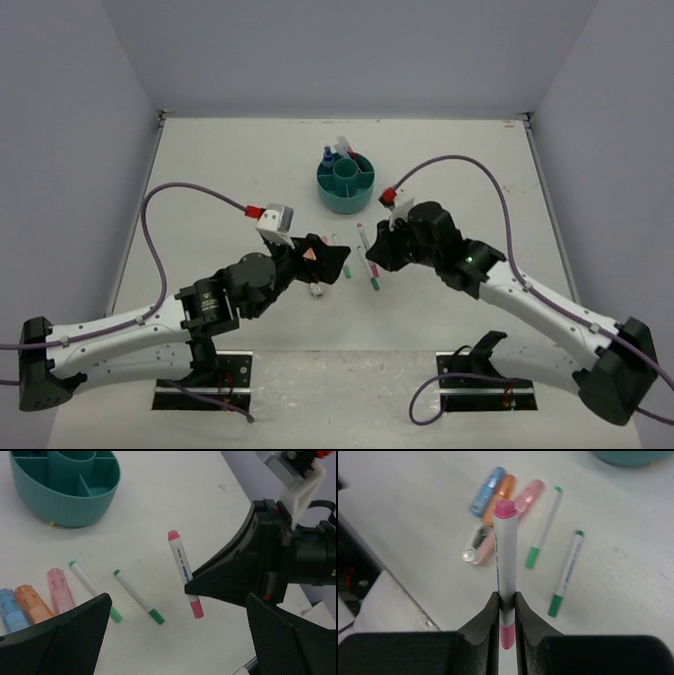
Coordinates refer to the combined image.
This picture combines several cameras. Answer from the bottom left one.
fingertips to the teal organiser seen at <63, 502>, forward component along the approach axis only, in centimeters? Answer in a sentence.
Along the tool axis, the teal organiser seen at <63, 502> sits beyond the tool tip by 20.4 cm.

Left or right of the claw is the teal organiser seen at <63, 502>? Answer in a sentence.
The teal organiser seen at <63, 502> is positioned to the gripper's left.

